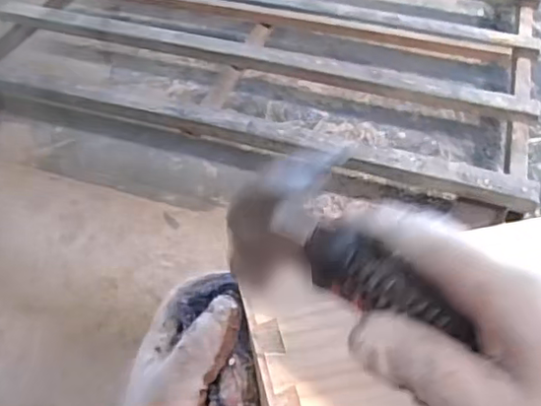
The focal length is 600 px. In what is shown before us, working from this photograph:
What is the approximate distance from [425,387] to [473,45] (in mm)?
1165

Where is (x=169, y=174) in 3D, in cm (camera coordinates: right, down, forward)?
(-21.2, -6.0, 126.5)

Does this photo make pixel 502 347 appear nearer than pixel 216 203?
Yes

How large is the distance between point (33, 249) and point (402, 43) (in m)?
0.884

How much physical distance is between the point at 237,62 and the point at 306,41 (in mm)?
277

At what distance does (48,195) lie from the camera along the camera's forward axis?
1110 mm

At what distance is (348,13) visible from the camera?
4.372 feet

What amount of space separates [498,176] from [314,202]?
0.333 m

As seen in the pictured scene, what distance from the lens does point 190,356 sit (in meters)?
0.315

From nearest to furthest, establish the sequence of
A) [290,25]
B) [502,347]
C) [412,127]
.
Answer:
1. [502,347]
2. [412,127]
3. [290,25]

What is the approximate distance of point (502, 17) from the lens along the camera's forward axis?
5.116ft

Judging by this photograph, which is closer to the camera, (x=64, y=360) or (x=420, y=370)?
(x=420, y=370)

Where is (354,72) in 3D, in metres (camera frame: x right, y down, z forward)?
(0.165, -0.258, 1.167)

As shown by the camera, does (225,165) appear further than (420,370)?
Yes

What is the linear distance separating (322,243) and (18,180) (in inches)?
40.35

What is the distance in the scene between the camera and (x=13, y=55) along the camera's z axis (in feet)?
4.422

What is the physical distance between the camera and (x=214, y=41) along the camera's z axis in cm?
121.2

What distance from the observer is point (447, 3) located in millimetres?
1562

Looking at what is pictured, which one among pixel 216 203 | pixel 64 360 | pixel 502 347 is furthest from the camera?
pixel 216 203

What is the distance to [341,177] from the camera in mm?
1175

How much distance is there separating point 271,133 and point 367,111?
1.101ft

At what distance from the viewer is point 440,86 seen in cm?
115.7

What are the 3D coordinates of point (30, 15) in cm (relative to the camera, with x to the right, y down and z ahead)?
(-53.6, -41.9, 132.6)
